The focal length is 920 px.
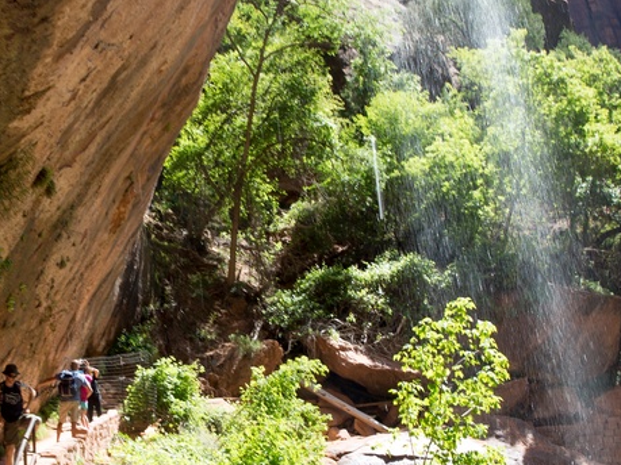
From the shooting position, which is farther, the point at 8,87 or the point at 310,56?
the point at 310,56

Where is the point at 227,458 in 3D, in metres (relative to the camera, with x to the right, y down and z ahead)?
(-1.08, 3.00, 12.21)

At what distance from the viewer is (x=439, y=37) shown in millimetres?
35657

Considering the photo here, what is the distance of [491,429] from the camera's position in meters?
19.3

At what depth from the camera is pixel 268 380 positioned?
15.5 m

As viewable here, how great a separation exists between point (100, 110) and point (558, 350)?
50.4 feet

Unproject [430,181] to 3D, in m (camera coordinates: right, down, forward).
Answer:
(3.32, -1.39, 25.01)

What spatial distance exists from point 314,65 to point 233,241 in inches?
211

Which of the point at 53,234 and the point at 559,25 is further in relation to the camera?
the point at 559,25

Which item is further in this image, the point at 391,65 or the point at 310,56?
the point at 391,65

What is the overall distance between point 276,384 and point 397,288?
9.75m

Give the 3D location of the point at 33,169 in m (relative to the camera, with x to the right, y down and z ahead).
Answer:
(-2.93, -0.66, 10.09)

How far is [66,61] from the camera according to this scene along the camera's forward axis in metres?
8.87

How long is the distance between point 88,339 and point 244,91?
8.88 m

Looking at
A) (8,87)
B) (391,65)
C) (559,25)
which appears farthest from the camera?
(559,25)

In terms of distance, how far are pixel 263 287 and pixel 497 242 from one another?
6575 mm

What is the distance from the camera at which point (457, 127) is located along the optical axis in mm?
25213

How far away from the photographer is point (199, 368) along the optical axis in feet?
62.4

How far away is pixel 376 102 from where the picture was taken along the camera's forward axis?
2754 cm

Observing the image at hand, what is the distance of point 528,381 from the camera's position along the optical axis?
22.2 metres

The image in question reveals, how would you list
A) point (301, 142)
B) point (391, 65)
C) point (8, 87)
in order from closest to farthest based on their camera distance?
point (8, 87) < point (301, 142) < point (391, 65)

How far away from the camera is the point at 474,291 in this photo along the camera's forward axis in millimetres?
24082

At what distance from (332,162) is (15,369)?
56.8 feet
